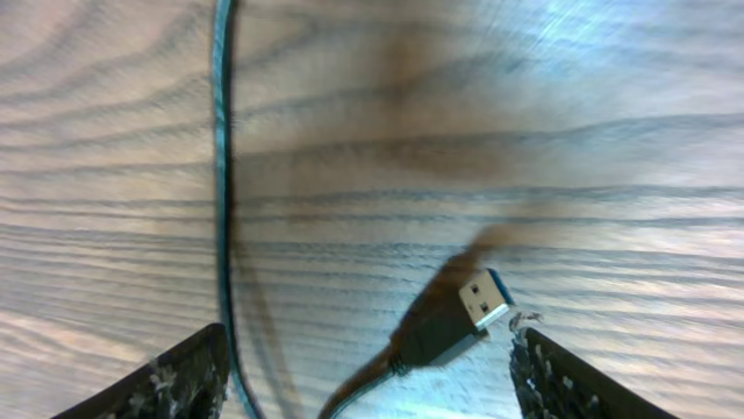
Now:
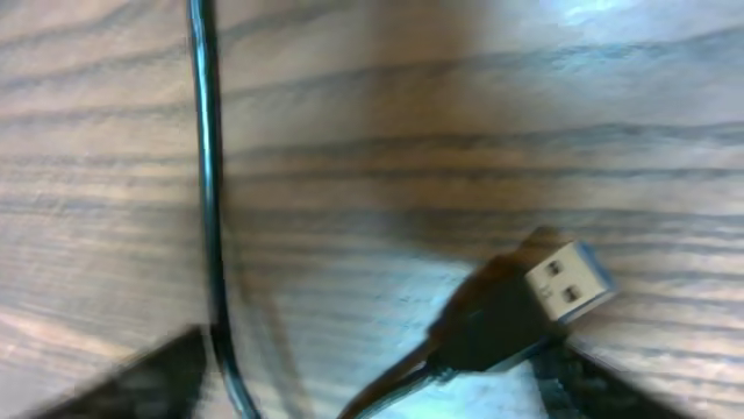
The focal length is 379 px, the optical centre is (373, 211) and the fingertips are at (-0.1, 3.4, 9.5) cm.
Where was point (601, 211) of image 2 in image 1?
[514, 246]
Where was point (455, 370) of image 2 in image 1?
[407, 367]
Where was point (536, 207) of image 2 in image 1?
[469, 243]
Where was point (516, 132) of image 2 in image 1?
[452, 190]
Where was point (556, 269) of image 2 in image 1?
[475, 290]
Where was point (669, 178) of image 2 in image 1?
[559, 224]
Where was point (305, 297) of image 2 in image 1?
[296, 310]
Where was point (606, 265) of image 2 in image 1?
[520, 286]
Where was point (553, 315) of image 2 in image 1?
[474, 323]
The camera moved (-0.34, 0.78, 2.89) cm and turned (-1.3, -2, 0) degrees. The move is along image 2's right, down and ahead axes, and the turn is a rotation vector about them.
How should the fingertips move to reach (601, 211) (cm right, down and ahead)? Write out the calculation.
Same point in image 1: (514, 246)
Lens distortion: small
With the camera's turn undone = (514, 246) rotated by (1.3, 2, 0) degrees = (529, 238)
Disparity in x = 529 − 601 = -72 px
Pixels from centre = 529 − 373 = 156 px
Depth = (focal length × move right − pixels from centre × move ahead) ÷ disparity = (379 × (-0.34) − 156 × 2.89) ÷ (-72) = (-128.86 − 450.84) ÷ (-72) = -579.7 ÷ (-72) = 8.1 cm
Right of the camera = (x − centre x) × depth ÷ focal length = (601 − 373) × 8.1 ÷ 379 = 4.9 cm
Down from the camera = (y − centre y) × depth ÷ focal length = (211 − 211) × 8.1 ÷ 379 = 0.0 cm
Offset = (right, down, depth) − fingertips = (4.9, 0.0, 8.1) − (-0.1, 3.4, 9.5) = (5.0, -3.4, -1.4) cm
Between the fingers? no
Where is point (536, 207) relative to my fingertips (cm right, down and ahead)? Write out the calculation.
Same point in image 1: (469, 243)
Lens distortion: small
With the camera's turn undone = (469, 243) rotated by (1.3, 2, 0) degrees = (483, 235)
Disparity in x = 483 − 536 = -53 px
Pixels from centre = 483 − 373 = 110 px
Depth = (focal length × move right − pixels from centre × move ahead) ÷ disparity = (379 × (-0.34) − 110 × 2.89) ÷ (-53) = (-128.86 − 317.9) ÷ (-53) = -446.76 ÷ (-53) = 8.4 cm
Right of the camera = (x − centre x) × depth ÷ focal length = (536 − 373) × 8.4 ÷ 379 = 3.6 cm
Down from the camera = (y − centre y) × depth ÷ focal length = (207 − 211) × 8.4 ÷ 379 = -0.1 cm
Offset = (right, down, depth) − fingertips = (3.6, -0.1, 8.4) − (-0.1, 3.4, 9.5) = (3.7, -3.5, -1.1) cm
Between the fingers? no
